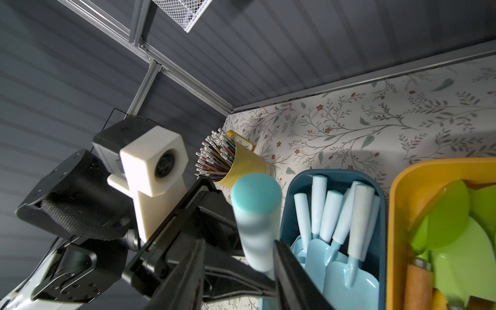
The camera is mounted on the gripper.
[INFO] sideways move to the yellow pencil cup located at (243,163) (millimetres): 4 right
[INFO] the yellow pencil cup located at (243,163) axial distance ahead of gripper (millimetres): 299
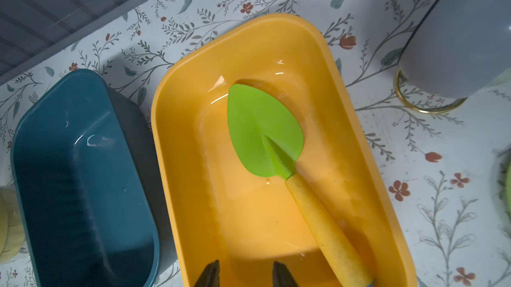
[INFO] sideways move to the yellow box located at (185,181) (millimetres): 66 left
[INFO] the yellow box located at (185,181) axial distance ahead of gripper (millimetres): 103
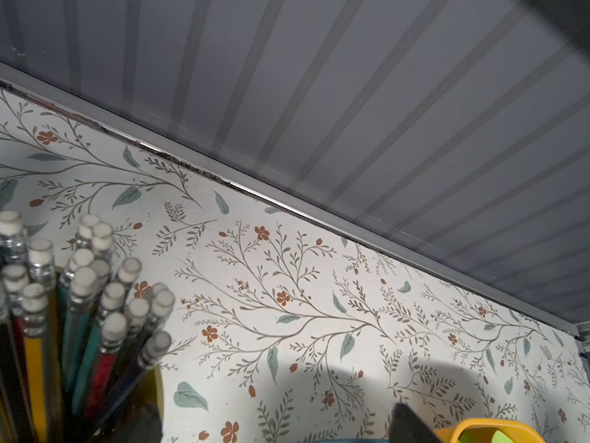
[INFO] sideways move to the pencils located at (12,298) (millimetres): 88 left
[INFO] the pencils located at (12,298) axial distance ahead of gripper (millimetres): 26
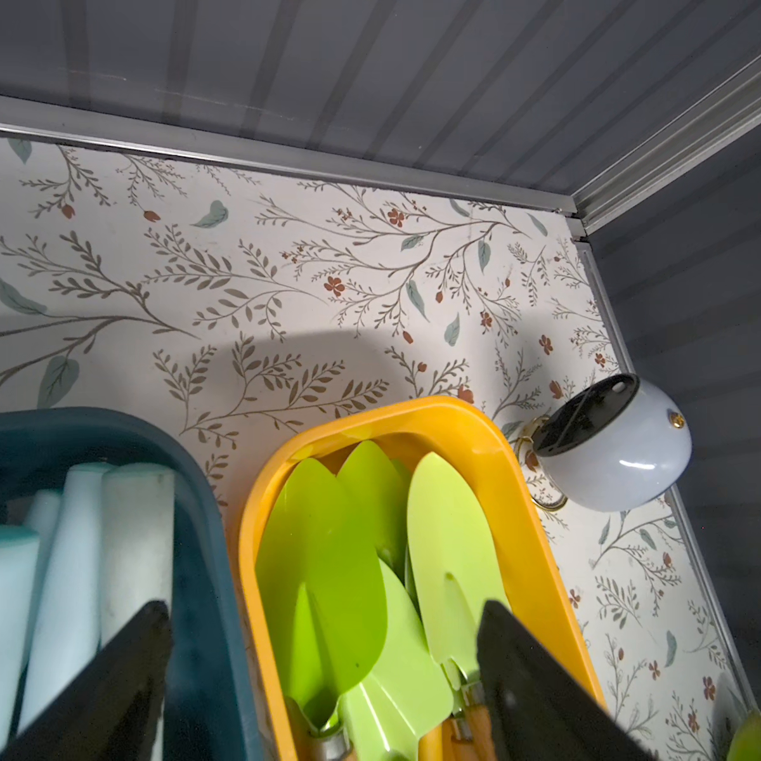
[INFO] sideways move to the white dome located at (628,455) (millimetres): 183 right
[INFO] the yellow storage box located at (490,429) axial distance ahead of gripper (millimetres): 137
